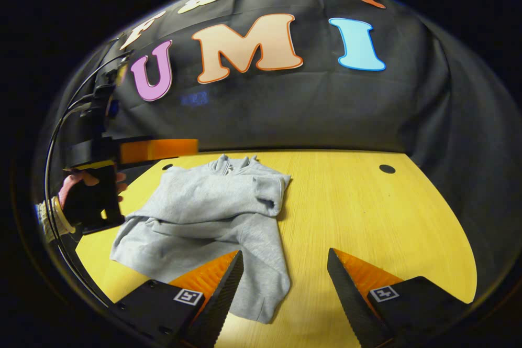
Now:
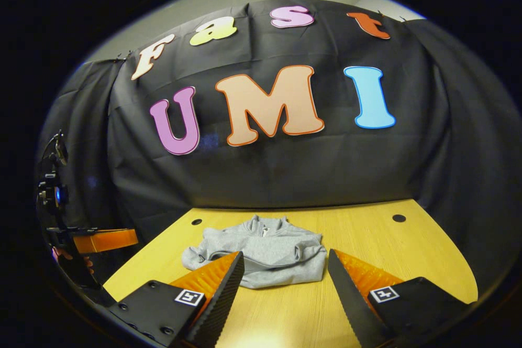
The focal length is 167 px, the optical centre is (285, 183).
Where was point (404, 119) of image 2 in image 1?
[396, 68]
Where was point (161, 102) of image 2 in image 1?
[141, 58]
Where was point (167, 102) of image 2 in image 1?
[147, 57]
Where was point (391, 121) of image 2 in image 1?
[381, 66]
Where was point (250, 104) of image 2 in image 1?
[223, 46]
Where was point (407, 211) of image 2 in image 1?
[397, 163]
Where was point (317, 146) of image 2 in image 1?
[294, 82]
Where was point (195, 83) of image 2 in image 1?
[173, 37]
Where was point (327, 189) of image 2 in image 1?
[304, 129]
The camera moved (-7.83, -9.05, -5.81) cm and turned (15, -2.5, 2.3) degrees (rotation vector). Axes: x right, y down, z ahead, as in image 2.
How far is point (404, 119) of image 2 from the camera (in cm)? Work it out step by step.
Same point in image 1: (396, 68)
Lens distortion: too large to triangulate
Estimated depth ~ 47.9 cm
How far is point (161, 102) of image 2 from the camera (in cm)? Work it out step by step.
Same point in image 1: (141, 58)
Lens distortion: too large to triangulate
Estimated depth ~ 52.2 cm
